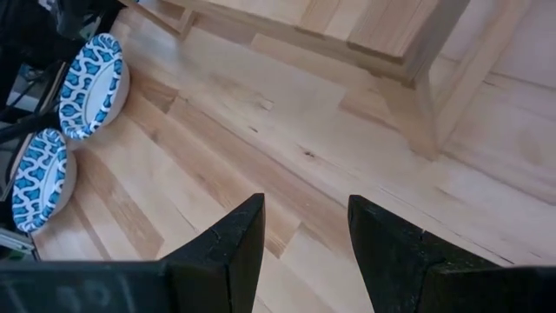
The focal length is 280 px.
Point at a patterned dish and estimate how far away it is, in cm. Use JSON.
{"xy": [47, 169], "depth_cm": 54.0}
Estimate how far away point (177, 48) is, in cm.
42.9
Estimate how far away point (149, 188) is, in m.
0.394
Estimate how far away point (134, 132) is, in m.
0.440
